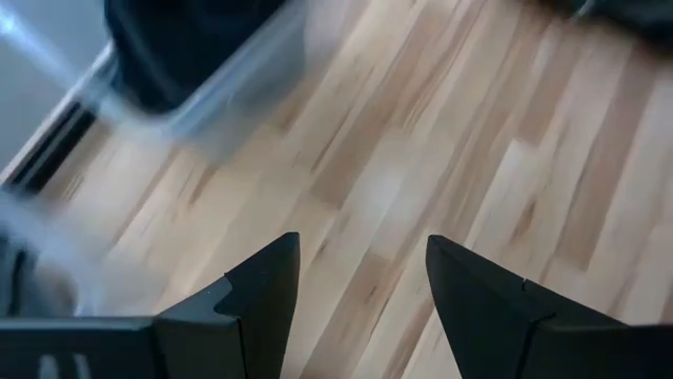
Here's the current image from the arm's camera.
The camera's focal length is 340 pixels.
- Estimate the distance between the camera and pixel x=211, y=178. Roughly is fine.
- The distance from the camera to pixel x=211, y=178 comes out to 36 cm.
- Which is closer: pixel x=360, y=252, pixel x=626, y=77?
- Between pixel x=360, y=252 and pixel x=626, y=77, the lens is nearest to pixel x=360, y=252.
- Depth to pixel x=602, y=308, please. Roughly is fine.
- The depth of pixel x=602, y=308 is 36 cm.
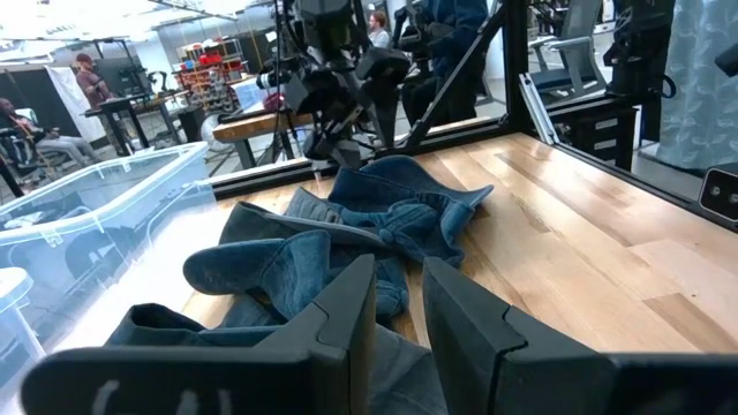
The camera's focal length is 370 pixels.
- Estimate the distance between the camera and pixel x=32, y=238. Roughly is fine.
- The distance from the camera to pixel x=32, y=238 comes out to 31 cm.
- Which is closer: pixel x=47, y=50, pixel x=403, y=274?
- Between pixel x=47, y=50 and pixel x=403, y=274, the lens is nearest to pixel x=403, y=274.
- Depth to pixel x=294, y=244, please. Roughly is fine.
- The depth of pixel x=294, y=244 is 32 cm.
